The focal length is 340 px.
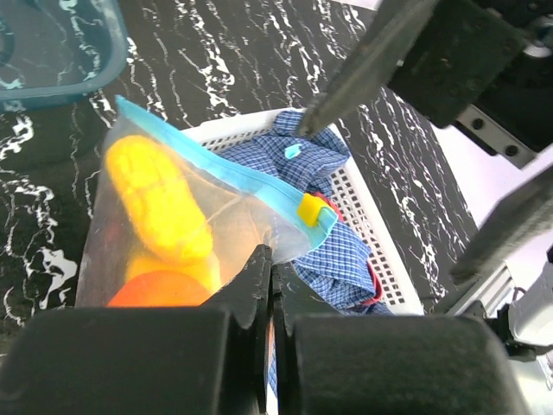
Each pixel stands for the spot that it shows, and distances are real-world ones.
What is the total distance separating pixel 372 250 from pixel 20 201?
16.48 inches

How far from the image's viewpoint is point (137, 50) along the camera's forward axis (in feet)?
1.490

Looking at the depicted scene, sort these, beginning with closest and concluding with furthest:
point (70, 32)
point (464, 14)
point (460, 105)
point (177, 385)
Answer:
point (177, 385)
point (464, 14)
point (460, 105)
point (70, 32)

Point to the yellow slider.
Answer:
[310,208]

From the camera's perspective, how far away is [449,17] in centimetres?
14.2

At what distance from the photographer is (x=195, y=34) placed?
0.519 m

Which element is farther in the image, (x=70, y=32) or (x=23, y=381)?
(x=70, y=32)

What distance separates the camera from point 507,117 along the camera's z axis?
0.154m

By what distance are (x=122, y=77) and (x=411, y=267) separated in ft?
1.912

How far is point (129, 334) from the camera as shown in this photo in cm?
3.3

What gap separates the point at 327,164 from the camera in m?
0.400

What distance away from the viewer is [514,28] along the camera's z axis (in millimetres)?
135

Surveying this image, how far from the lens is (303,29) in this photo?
2.245 feet

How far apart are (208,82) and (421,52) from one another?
0.407 metres

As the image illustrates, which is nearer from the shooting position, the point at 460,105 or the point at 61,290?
the point at 460,105

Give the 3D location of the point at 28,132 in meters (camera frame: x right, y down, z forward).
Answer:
(-0.263, -0.082, 0.350)

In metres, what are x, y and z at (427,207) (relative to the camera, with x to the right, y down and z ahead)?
(0.332, -0.006, 0.744)

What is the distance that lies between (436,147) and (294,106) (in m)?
0.459
